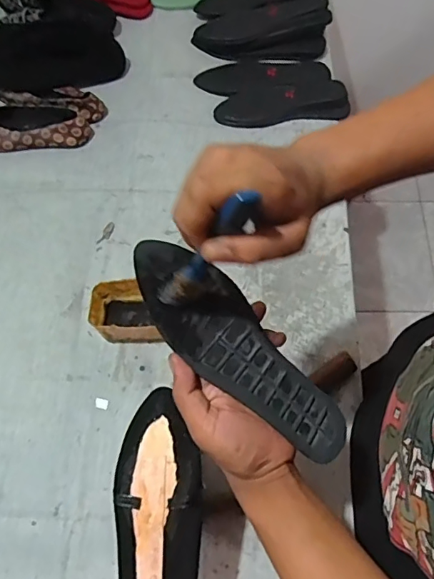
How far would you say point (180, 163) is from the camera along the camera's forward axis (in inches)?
34.01

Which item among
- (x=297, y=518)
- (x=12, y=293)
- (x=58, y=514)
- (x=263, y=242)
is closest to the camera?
(x=263, y=242)

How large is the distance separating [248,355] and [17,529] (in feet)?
1.444

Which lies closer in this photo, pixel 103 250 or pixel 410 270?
pixel 103 250

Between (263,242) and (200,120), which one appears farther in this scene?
(200,120)

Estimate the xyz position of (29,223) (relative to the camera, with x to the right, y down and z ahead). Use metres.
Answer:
(-0.311, -0.112, 0.840)

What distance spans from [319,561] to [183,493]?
15.8 cm

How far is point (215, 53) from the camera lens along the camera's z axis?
0.961 meters

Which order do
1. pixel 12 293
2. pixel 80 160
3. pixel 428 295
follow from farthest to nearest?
pixel 428 295 > pixel 80 160 > pixel 12 293

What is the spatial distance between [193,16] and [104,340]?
0.698 metres

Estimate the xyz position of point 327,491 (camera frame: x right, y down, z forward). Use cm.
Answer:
(14.0, 25.3, 63.4)

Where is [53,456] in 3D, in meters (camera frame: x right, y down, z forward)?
(-0.217, 0.222, 0.694)

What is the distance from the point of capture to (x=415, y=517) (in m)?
0.350

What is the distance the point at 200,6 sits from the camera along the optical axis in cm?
103.1

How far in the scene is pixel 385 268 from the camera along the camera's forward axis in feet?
5.307

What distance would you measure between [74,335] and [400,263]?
3.968 feet

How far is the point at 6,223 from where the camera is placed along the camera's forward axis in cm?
84.4

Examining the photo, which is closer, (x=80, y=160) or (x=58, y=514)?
(x=58, y=514)

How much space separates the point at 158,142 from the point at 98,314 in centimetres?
34.1

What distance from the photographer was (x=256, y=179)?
0.286 meters

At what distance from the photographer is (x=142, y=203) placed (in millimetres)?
845

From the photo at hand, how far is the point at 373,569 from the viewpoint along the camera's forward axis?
1.237ft

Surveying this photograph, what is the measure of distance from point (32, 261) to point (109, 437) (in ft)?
1.002
